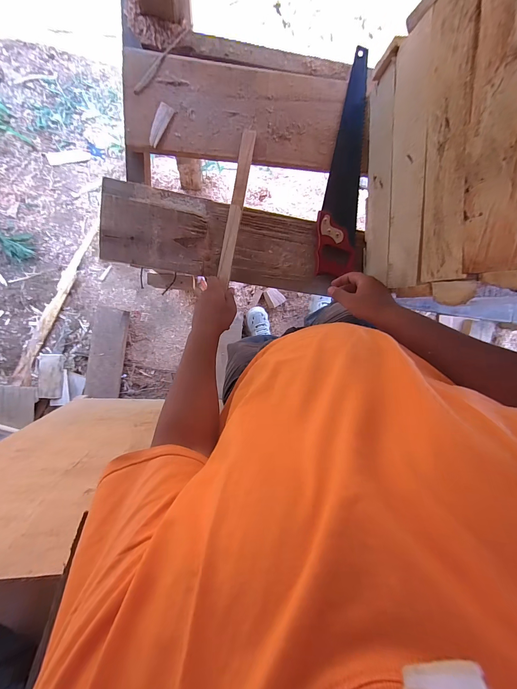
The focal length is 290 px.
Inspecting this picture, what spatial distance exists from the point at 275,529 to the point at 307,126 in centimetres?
71.7

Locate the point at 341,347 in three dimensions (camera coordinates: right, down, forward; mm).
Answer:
(95, 3, 332)

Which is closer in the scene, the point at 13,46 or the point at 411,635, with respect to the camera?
the point at 411,635

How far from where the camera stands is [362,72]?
23.93 inches

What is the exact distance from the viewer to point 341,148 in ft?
2.046

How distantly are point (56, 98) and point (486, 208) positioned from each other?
6.710ft

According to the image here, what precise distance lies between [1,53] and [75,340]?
1.573 meters

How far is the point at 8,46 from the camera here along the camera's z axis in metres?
1.496

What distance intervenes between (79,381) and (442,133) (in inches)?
54.76

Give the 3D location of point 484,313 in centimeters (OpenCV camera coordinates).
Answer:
(55.7, -7.7, 71.4)

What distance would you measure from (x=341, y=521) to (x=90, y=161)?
191.6 cm

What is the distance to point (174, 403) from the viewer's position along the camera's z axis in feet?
1.405

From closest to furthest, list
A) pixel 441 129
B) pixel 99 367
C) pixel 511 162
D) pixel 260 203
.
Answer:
pixel 511 162 → pixel 441 129 → pixel 99 367 → pixel 260 203

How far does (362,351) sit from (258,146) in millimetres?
517

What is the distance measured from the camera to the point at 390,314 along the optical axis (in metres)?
0.437

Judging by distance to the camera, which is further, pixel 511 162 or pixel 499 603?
pixel 511 162

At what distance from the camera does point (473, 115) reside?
34.9 cm

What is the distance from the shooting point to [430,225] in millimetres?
444

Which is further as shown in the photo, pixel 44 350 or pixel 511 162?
pixel 44 350

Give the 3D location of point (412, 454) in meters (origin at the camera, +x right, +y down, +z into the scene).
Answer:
(0.100, 0.071, 0.188)

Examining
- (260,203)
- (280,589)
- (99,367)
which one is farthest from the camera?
(260,203)

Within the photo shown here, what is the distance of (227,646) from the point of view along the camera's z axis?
14.4 cm

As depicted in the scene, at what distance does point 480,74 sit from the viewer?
343 millimetres
